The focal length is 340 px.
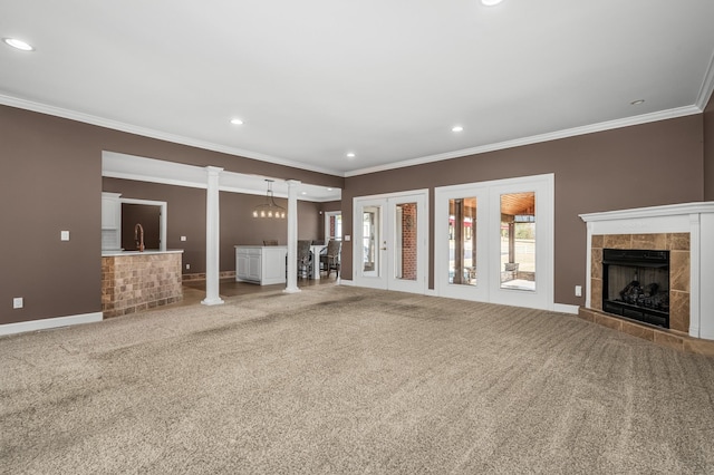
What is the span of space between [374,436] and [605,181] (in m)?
4.85

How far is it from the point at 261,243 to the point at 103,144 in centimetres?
688

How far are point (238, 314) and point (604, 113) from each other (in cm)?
566

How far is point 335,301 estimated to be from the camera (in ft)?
19.7

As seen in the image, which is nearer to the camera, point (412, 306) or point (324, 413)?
point (324, 413)

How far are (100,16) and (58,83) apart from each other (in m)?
1.66

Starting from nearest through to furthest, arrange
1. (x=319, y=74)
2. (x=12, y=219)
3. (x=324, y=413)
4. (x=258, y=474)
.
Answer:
(x=258, y=474)
(x=324, y=413)
(x=319, y=74)
(x=12, y=219)

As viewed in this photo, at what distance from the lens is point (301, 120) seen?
15.4ft

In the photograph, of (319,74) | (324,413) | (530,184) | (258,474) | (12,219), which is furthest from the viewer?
(530,184)

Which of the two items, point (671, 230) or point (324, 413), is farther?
point (671, 230)

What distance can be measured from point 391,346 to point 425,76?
9.03 feet

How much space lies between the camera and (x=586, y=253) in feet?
16.0

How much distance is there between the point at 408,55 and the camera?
3020mm

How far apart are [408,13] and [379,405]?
8.98 ft

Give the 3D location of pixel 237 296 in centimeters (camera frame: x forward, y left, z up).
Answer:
(671, 238, -116)

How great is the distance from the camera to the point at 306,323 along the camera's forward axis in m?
4.37

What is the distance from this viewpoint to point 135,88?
369 cm

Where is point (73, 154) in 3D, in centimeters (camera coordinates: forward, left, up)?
(439, 369, 108)

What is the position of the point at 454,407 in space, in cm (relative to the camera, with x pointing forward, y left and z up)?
(216, -62, -109)

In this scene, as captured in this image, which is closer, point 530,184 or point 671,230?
point 671,230

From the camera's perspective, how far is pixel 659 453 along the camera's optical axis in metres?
1.70

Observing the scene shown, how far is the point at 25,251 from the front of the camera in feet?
13.3

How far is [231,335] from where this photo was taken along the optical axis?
3.86 metres
